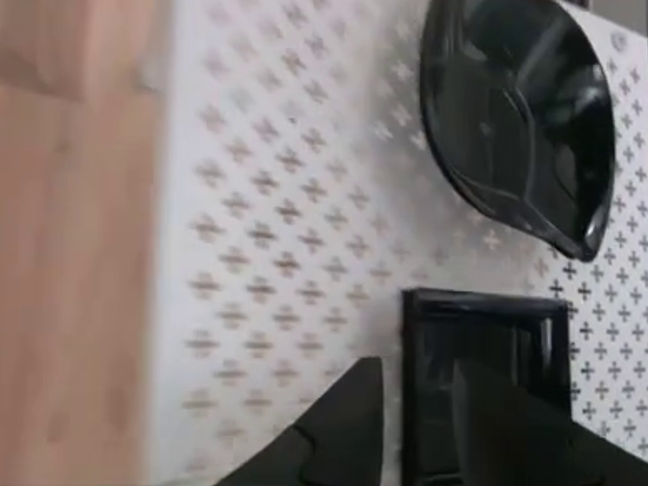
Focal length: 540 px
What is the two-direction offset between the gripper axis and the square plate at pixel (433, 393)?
right: 1.0 cm and down: 3.6 cm
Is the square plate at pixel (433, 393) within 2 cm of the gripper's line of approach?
no
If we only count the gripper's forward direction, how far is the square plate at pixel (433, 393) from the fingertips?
5.4 cm
